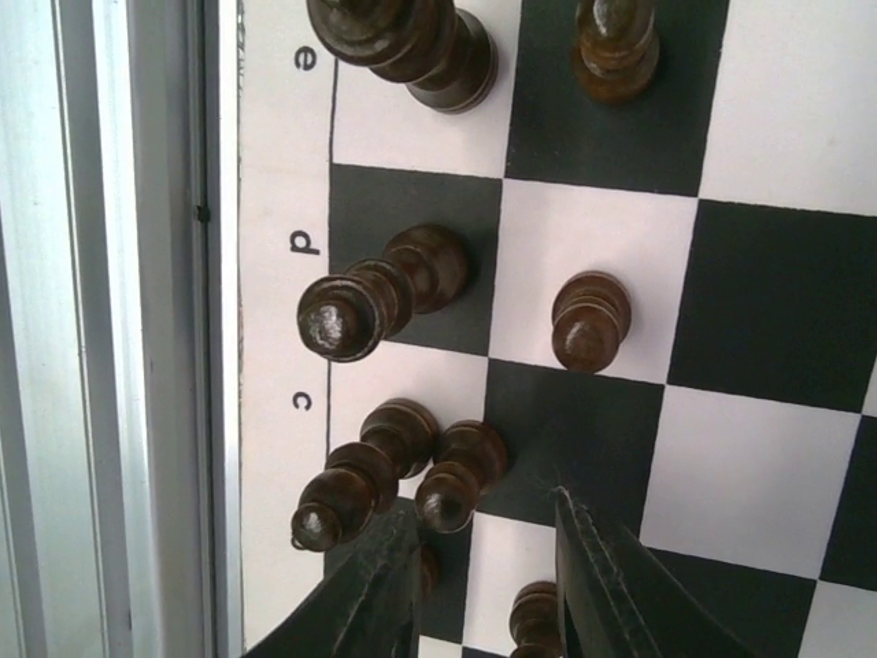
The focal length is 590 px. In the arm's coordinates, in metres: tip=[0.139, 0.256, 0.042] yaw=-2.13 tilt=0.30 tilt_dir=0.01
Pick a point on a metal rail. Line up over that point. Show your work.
Metal rail: pixel (69, 329)
Spot straight below the gripper: (527, 458)
Offset right in the image ≈ -0.115 m
Offset up in the image ≈ 0.026 m
Image right, in the arm's axes = (cos(yaw), sin(yaw)) = (cos(-2.13), sin(-2.13)) = (-0.531, -0.848)
Image up, in the arm's axes = (-sin(yaw), cos(yaw)) = (0.848, -0.531)
Move = offset right × image right + offset up × image up = -0.115 × (-0.531, -0.848) + 0.026 × (0.848, -0.531) = (0.083, 0.084) m
New position = tip + move = (0.139, 0.256) + (0.083, 0.084) = (0.222, 0.340) m
Length of the move = √(0.083² + 0.084²) = 0.118 m
Lined up already (within 0.02 m)? 0.118 ≥ 0.02, so no
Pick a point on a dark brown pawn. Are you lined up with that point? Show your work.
Dark brown pawn: pixel (455, 477)
Spot straight below the gripper: (527, 458)
Offset right in the image ≈ -0.012 m
Offset up in the image ≈ 0.003 m
Image right, in the arm's axes = (cos(yaw), sin(yaw)) = (cos(-2.13), sin(-2.13)) = (-0.531, -0.848)
Image up, in the arm's axes = (-sin(yaw), cos(yaw)) = (0.848, -0.531)
Move = offset right × image right + offset up × image up = -0.012 × (-0.531, -0.848) + 0.003 × (0.848, -0.531) = (0.009, 0.009) m
New position = tip + move = (0.139, 0.256) + (0.009, 0.009) = (0.148, 0.265) m
Length of the move = √(0.009² + 0.009²) = 0.013 m
Lined up (within 0.02 m)? 0.013 < 0.02, so yes
